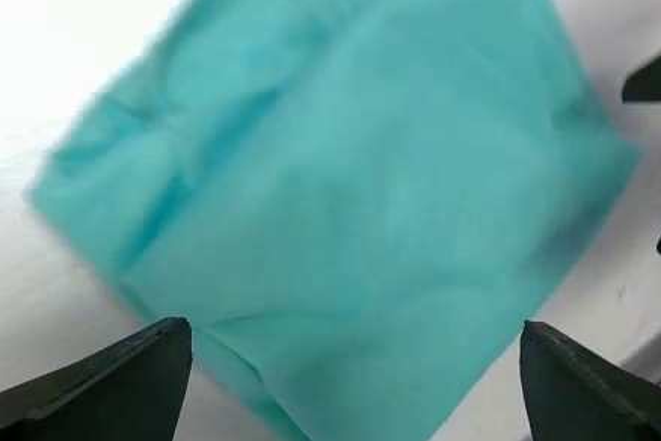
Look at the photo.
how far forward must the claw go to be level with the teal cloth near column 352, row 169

I'd say 4.5in.

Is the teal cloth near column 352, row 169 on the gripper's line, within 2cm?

no

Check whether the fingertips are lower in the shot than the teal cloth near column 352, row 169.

Yes.

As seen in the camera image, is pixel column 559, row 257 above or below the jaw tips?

Pixel column 559, row 257 appears above the jaw tips in the camera image.

